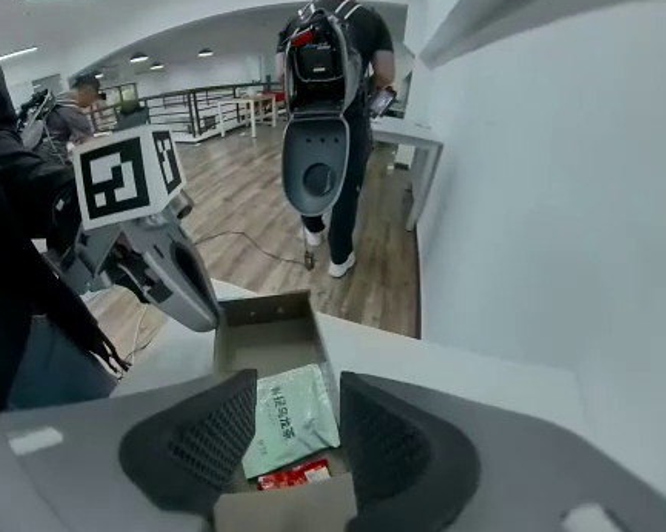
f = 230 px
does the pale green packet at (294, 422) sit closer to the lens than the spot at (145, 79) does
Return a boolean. true
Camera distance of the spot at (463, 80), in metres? 1.081 m
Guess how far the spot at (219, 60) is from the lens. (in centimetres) 366.6 cm
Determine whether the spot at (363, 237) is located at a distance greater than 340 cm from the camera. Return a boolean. false
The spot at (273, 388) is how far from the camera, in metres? 0.221 m
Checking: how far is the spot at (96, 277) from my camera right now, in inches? 5.6 in
